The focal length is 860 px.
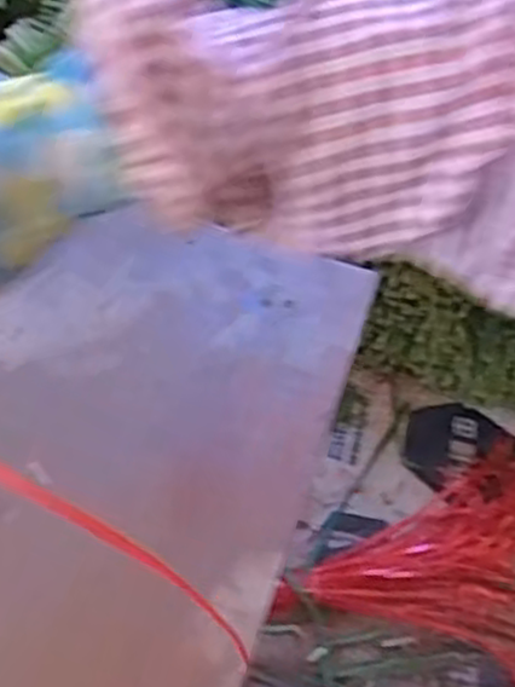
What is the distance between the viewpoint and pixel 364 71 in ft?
0.888

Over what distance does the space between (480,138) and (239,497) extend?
226mm

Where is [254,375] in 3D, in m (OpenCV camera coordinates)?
(-0.002, 0.017, 0.477)

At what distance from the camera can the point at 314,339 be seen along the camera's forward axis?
492mm

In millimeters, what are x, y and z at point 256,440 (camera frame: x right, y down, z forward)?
(-1, 50, 452)

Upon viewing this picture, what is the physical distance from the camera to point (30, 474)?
42.8 cm

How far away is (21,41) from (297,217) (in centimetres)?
65.8

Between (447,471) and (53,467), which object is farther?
(447,471)

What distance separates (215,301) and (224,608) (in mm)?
178

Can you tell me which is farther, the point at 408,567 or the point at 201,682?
the point at 408,567

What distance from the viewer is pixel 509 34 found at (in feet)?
0.868

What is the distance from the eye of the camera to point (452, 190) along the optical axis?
28.9cm

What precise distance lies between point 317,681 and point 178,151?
61.5 cm

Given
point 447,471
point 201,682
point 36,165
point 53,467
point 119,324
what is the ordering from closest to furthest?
1. point 36,165
2. point 201,682
3. point 53,467
4. point 119,324
5. point 447,471

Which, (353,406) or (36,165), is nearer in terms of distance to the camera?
(36,165)

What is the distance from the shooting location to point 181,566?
41.2 centimetres

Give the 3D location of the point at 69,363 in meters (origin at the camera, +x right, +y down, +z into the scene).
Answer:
(-0.102, 0.011, 0.467)

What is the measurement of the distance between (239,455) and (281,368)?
0.059 m

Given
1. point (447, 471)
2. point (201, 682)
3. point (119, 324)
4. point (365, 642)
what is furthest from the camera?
point (447, 471)

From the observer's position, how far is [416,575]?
0.802 metres

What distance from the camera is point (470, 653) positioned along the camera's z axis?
2.552 ft

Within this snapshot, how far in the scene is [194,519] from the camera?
0.426 metres

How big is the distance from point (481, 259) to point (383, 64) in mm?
98
